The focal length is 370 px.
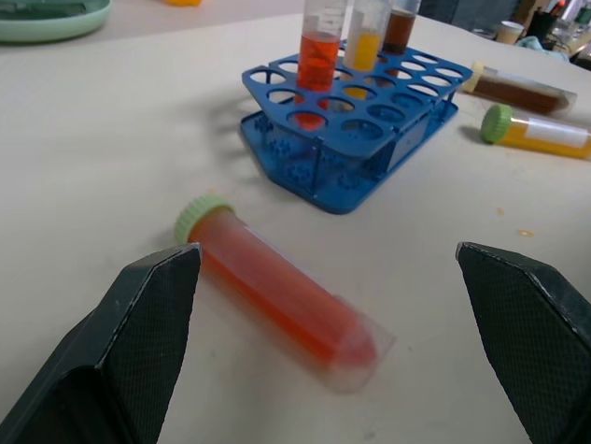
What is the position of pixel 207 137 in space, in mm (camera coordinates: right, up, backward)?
(-68, 66, -289)

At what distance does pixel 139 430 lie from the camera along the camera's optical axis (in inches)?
2.54

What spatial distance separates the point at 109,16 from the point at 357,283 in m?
0.526

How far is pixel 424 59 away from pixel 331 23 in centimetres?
19.8

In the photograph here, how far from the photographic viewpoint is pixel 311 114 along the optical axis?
9.83 inches

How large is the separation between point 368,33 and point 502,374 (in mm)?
291

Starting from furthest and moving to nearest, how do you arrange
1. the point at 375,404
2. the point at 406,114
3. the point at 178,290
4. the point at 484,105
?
the point at 484,105, the point at 406,114, the point at 375,404, the point at 178,290

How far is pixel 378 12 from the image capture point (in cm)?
29.0

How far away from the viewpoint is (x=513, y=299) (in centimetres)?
7.6

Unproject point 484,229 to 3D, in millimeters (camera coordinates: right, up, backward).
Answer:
(127, -5, -246)

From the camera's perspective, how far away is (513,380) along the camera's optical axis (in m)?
0.075

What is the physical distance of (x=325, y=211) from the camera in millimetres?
239

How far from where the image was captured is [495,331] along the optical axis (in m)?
0.082

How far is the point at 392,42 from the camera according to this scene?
14.13 inches

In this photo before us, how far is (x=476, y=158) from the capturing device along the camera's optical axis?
321mm

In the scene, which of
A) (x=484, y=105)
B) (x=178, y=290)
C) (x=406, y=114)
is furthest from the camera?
(x=484, y=105)

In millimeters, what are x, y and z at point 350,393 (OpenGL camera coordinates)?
(22, -70, -148)

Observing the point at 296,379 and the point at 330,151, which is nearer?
the point at 296,379

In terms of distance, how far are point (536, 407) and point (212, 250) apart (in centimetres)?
14.0

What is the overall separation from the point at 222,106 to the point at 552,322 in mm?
315

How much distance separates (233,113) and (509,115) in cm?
24.5

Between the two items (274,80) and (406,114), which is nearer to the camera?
(406,114)

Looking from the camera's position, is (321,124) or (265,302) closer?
(265,302)
